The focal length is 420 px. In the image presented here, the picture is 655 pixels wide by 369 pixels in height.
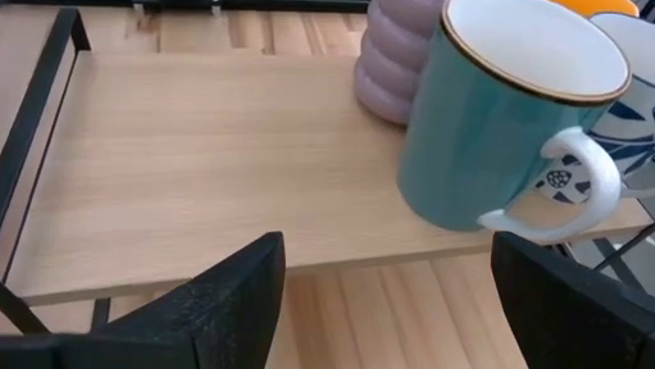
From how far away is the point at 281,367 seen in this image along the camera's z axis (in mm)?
341

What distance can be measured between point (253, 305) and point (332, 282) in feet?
1.050

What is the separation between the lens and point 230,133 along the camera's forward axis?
0.956ft

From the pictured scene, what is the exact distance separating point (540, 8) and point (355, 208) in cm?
15.7

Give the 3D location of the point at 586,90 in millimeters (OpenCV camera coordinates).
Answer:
(114, -41, 174)

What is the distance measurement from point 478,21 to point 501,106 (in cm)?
5.0

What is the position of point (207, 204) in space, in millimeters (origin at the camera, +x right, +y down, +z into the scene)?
(-72, 12, 254)

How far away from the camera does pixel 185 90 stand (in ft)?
1.025

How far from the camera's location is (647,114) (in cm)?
21.5

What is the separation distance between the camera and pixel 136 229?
0.240 metres

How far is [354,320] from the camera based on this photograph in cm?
37.1

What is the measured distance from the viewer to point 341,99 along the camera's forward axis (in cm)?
33.0

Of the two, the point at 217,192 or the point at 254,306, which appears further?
the point at 217,192

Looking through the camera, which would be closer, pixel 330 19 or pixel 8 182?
pixel 8 182

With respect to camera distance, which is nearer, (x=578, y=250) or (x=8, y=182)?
(x=8, y=182)

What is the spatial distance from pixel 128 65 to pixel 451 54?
0.248m

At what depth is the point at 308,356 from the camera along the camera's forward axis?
0.348 meters

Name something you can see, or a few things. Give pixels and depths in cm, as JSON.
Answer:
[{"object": "teal-and-white mug", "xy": [492, 122], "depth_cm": 18.9}, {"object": "ribbed purple mug", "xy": [405, 31], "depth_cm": 25.8}]
